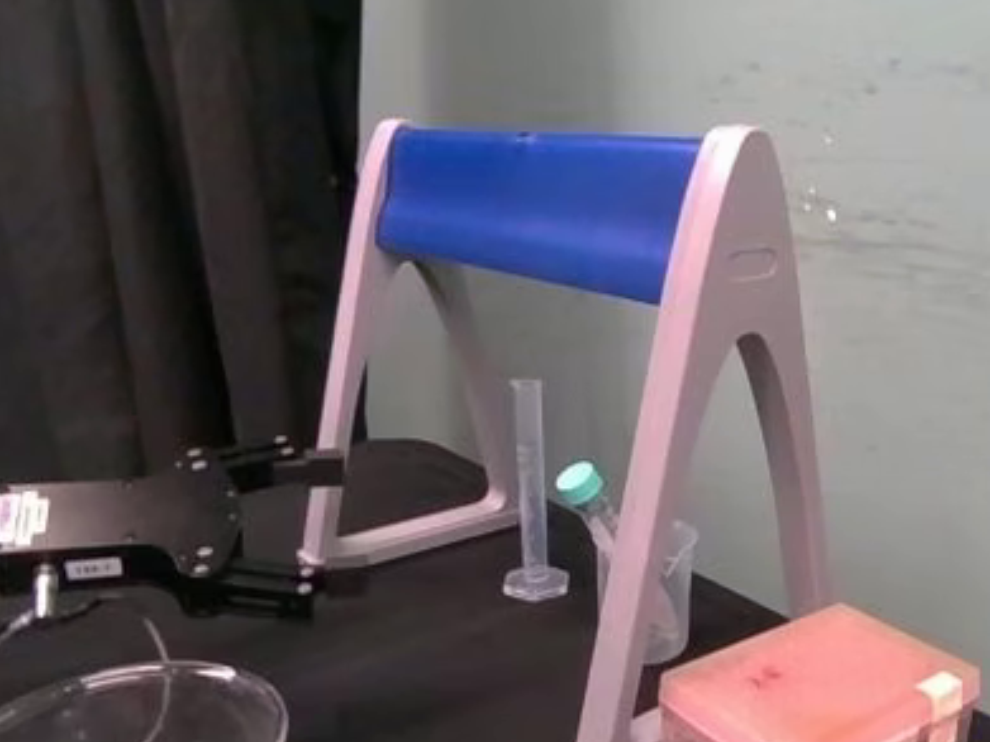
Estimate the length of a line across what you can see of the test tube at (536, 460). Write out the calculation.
True size ≈ 13.6 cm
Endpoints: (536, 381), (536, 601)
Size in pixels = 601 - 381 = 220 px
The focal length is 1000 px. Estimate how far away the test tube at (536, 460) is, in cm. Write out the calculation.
Depth = focal length · true size / size in pixels = 1000 · 13.6 / 220 = 61.8 cm
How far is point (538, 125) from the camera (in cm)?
109.5
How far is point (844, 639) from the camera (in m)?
0.456
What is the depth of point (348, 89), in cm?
115.6
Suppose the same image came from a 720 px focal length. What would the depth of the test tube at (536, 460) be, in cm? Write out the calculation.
Depth = focal length · true size / size in pixels = 720 · 13.6 / 220 = 44.5 cm
